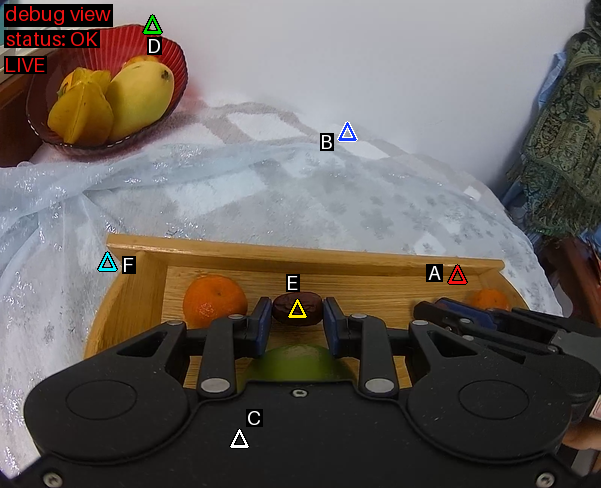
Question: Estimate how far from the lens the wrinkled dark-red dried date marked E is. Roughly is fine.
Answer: 148 mm

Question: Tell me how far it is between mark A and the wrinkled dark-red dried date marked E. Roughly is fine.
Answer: 190 mm

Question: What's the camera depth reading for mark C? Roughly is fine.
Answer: 44 mm

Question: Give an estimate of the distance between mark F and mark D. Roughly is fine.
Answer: 390 mm

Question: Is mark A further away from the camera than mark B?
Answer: No

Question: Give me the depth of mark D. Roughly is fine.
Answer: 302 mm

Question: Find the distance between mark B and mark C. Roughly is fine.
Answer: 483 mm

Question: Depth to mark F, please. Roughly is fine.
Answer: 170 mm

